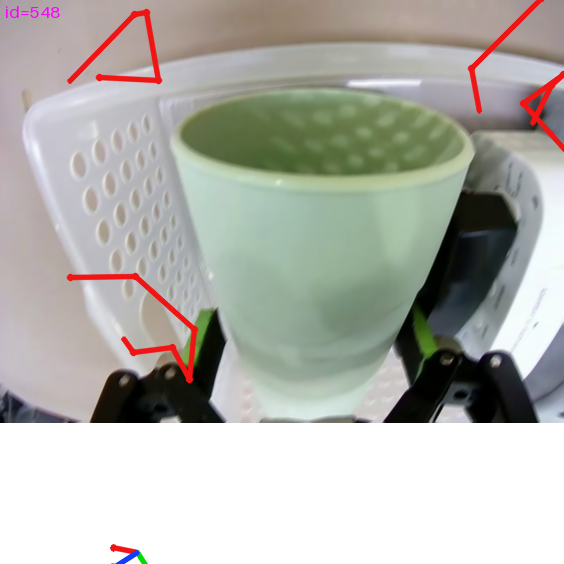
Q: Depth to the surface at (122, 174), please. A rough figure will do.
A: 10 cm
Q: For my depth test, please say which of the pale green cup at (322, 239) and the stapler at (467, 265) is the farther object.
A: the stapler
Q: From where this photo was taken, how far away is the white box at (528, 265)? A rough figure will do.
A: 10 cm
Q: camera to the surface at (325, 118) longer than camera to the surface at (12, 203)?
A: no
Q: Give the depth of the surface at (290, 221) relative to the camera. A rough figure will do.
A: 6 cm
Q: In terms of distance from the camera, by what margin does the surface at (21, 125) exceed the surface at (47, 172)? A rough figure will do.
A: 7 cm
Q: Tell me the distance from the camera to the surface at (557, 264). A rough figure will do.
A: 9 cm
